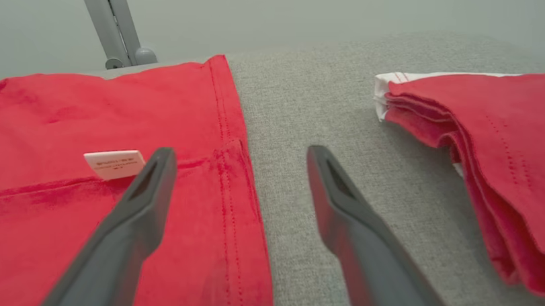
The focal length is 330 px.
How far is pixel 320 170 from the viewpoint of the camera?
9.6 cm

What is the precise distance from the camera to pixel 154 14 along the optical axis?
0.584 m

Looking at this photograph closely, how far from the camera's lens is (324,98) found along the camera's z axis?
0.261 m

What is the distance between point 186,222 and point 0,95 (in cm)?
23.1

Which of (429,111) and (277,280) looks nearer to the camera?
(277,280)

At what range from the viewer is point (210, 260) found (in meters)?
0.158

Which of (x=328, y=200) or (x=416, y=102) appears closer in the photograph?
(x=328, y=200)

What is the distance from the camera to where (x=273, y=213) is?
182 millimetres

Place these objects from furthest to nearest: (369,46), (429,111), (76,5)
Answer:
(76,5) → (369,46) → (429,111)

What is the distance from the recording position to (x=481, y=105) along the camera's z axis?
16.7 centimetres

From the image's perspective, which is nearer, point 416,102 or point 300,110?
point 416,102

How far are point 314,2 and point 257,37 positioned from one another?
0.125 metres

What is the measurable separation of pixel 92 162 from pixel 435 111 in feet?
0.585

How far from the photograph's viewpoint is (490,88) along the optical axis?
19.7 cm

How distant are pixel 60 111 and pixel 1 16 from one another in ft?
1.573

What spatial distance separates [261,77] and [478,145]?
18.3cm

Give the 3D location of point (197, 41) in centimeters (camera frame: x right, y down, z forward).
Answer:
(-14.8, -22.2, 63.7)

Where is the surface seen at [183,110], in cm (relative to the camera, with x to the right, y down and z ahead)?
(-6.8, -3.2, 24.6)

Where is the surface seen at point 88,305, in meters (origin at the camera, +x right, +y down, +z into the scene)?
(-0.034, 0.028, 0.058)

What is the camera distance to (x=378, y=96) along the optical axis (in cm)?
22.8

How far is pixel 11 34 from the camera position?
1.791ft

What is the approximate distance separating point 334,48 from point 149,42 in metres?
0.428

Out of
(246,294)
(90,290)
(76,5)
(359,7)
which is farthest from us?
(359,7)
